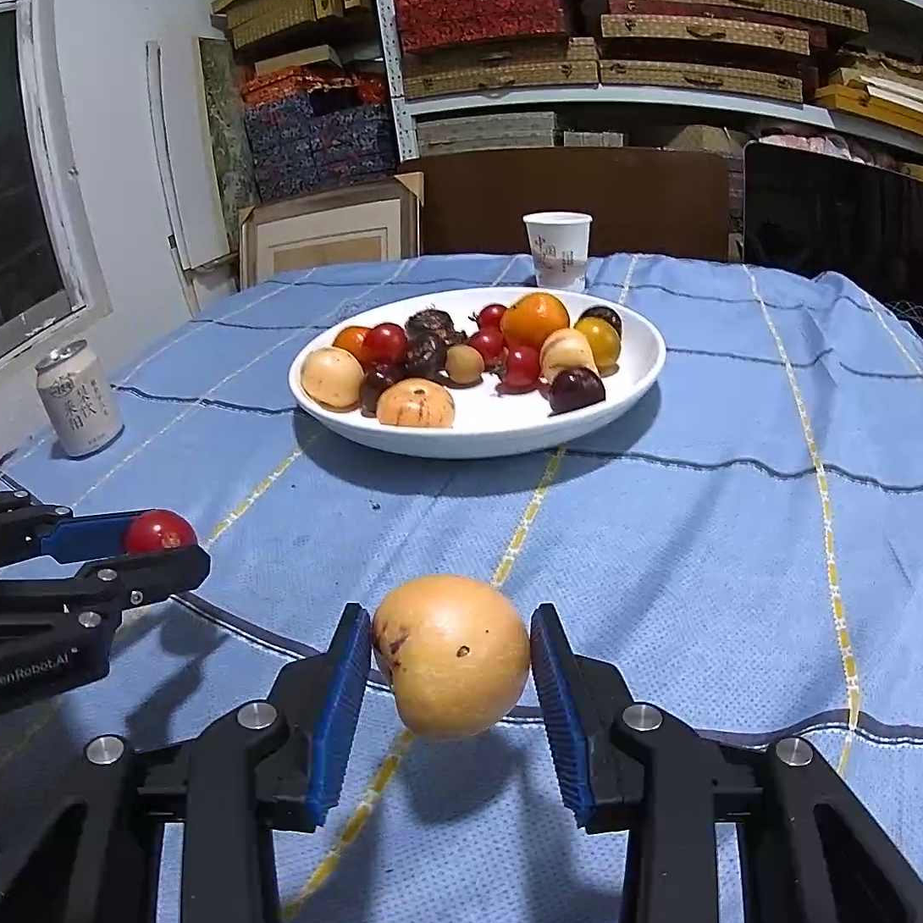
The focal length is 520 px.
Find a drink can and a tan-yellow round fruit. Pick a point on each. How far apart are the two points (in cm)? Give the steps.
Drink can: at (69, 377), depth ≈ 33.8 cm
Tan-yellow round fruit: at (450, 644), depth ≈ 11.5 cm
Gap across the image ≈ 33.8 cm
Depth gap = 33.8 − 11.5 = 22.3 cm
Distance = √(gap across the image² + depth gap²) = √(33.8² + 22.3²) = 40.5 cm
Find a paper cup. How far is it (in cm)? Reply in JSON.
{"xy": [559, 235], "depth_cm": 48.6}
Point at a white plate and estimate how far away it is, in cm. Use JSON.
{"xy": [516, 434], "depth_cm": 25.0}
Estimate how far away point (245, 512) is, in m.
0.28
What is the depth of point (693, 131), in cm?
102.0
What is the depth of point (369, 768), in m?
0.16
